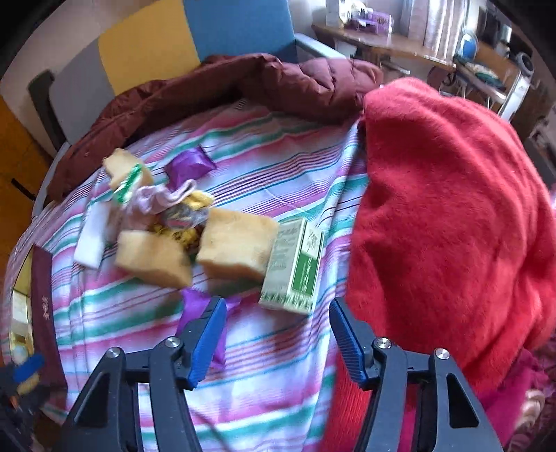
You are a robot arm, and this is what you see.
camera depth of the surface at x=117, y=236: 21 cm
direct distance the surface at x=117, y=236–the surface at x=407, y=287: 31 cm
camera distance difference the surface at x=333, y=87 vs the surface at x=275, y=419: 8 cm
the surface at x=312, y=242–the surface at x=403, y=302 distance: 9 cm
